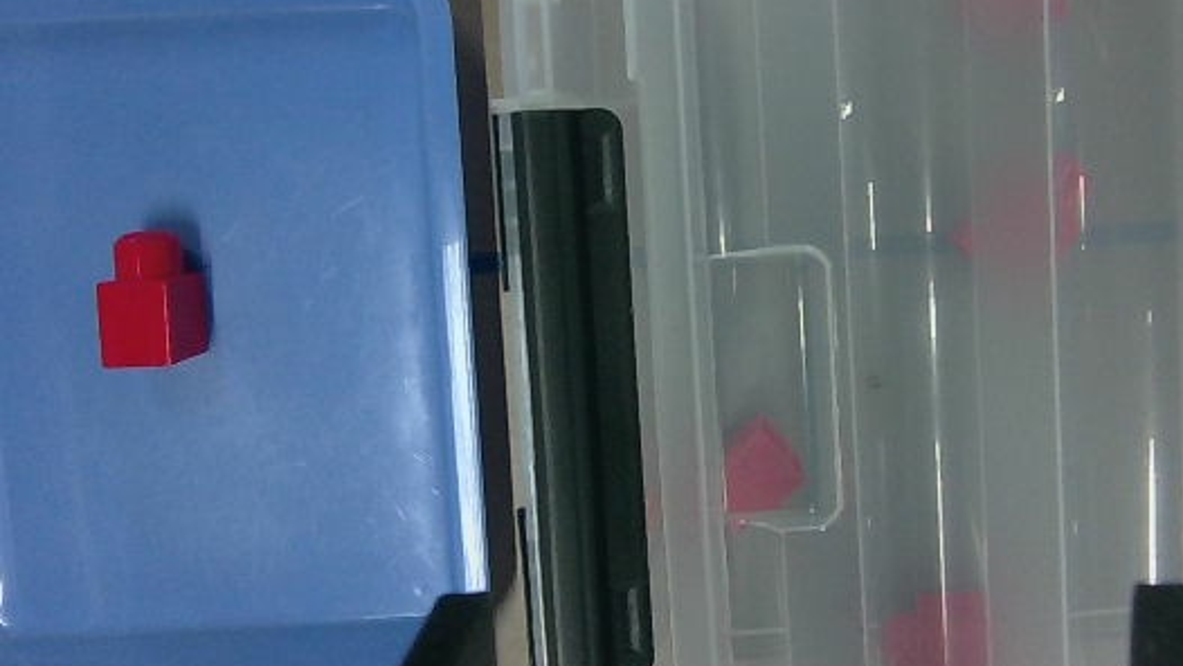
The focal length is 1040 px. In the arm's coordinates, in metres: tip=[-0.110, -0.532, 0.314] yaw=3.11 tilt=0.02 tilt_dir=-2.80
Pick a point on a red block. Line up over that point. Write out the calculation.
Red block: at (151, 304)
Spot straight below the gripper: (743, 292)
Offset right in the picture ~ -0.253 m
Offset up in the picture ~ 0.003 m
Picture right, in the arm's axes = (cos(yaw), sin(yaw)) = (cos(3.11), sin(3.11)) = (-1.000, 0.032)
Picture up, in the arm's axes = (-sin(yaw), cos(yaw)) = (-0.032, -1.000)
Move = offset right * picture right + offset up * picture up = -0.253 * (-1.000, 0.032) + 0.003 * (-0.032, -1.000) = (0.253, -0.011) m
Target = tip + move = (-0.110, -0.532) + (0.253, -0.011) = (0.143, -0.543) m
Length of the move = sqrt(0.253**2 + (-0.011)**2) = 0.253 m
Lined up already (within 0.02 m)? 0.253 >= 0.02, so no
